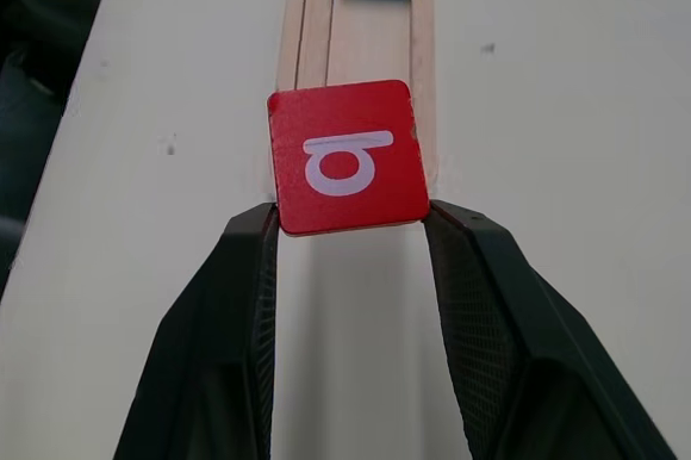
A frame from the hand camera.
(1) need width of the red tile at (348, 168)
Answer in cm. A rough figure will do.
Solution: 3
(2) How far from the camera would you say the red tile at (348, 168) is (cm)? A rough figure will do.
Solution: 10
